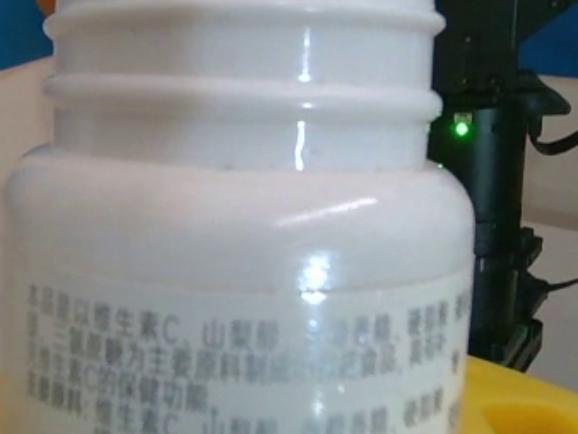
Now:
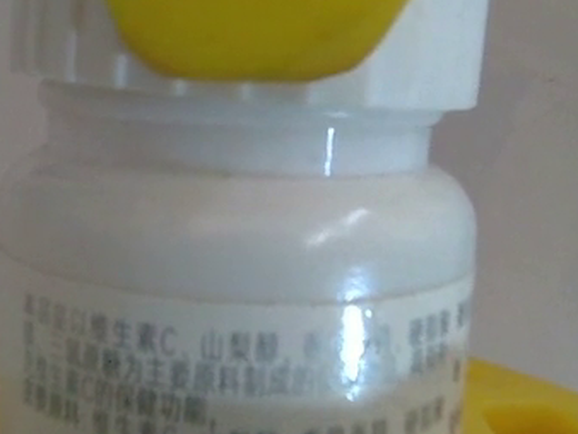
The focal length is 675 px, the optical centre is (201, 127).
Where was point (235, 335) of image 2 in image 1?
moved
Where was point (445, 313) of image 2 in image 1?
on the gripper
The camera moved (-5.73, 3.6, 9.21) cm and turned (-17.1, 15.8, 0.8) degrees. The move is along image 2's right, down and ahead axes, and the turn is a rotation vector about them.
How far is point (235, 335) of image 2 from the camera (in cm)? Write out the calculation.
Match in image 1: it moved, so can't triangulate
Depth ≈ 4.8 cm
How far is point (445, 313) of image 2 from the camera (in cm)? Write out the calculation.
Match in image 1: it moves with the camera, so can't triangulate
Depth ≈ 5.6 cm
